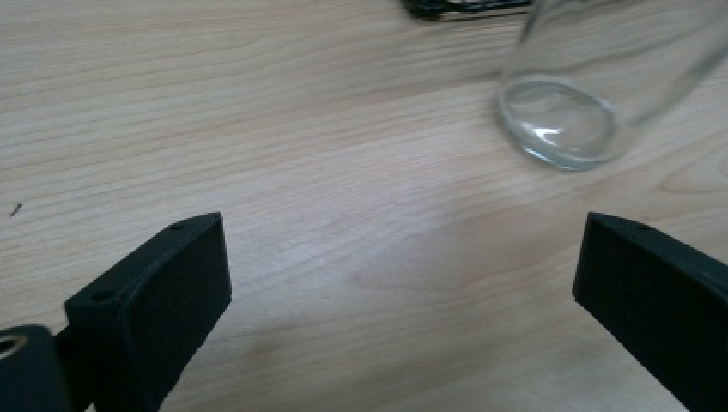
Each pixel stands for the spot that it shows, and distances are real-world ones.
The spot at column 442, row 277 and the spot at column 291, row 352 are 0.05 metres apart.
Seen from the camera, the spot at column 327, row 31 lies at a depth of 0.19 metres.
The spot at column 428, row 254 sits 0.13 metres from the camera.
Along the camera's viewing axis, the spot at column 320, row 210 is 0.14 metres out.
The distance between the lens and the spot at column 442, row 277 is 0.13 metres.
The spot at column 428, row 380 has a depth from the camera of 0.11 metres.
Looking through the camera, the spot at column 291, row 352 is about 0.11 metres away.
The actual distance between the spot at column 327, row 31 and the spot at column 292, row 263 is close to 0.13 metres.
